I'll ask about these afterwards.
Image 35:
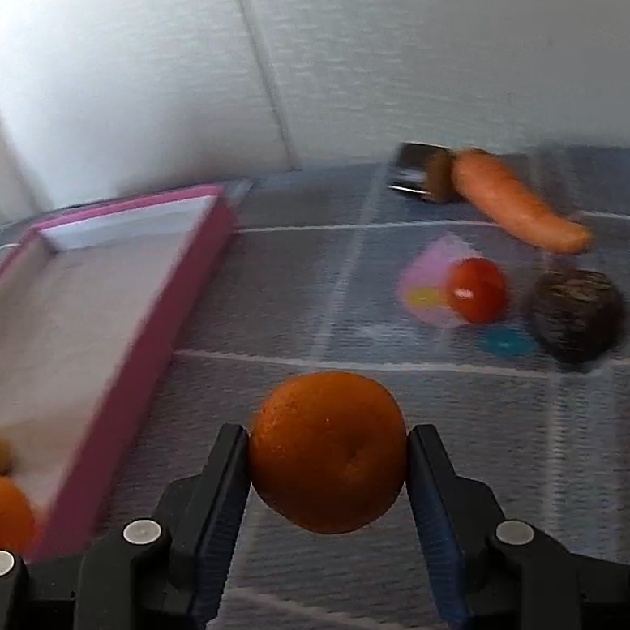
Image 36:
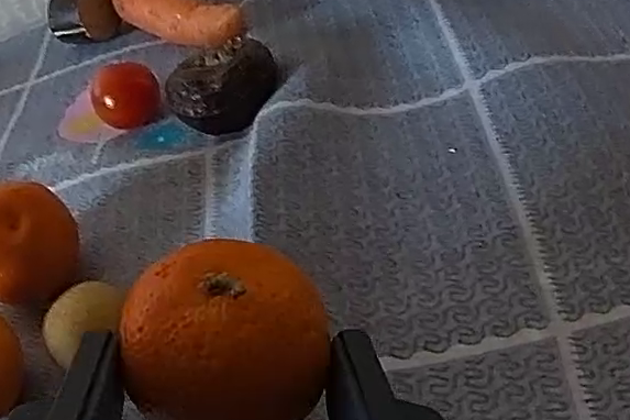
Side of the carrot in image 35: right.
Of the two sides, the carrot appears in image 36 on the left.
